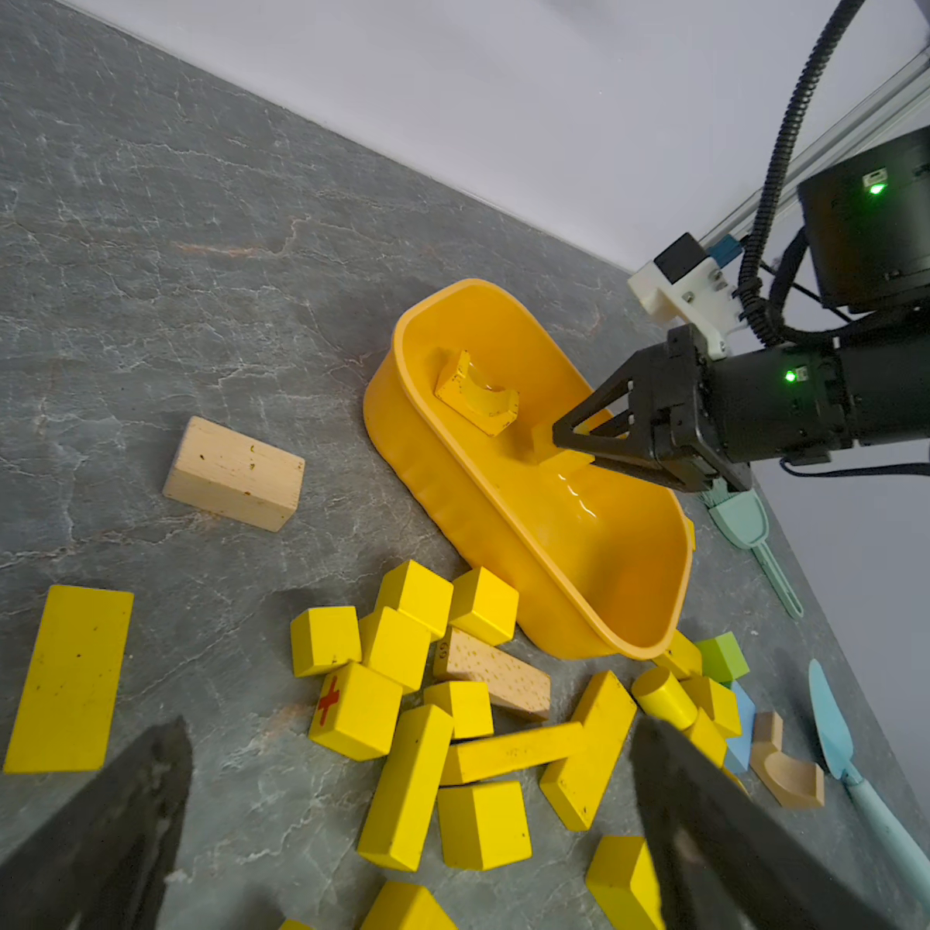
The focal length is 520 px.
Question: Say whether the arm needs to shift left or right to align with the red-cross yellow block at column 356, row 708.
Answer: left

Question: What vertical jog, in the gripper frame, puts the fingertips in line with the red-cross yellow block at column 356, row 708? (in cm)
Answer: 10.9 centimetres down

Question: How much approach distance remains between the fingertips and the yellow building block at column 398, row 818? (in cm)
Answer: 7.0 centimetres

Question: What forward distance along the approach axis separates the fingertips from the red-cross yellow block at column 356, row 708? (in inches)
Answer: 3.8 inches

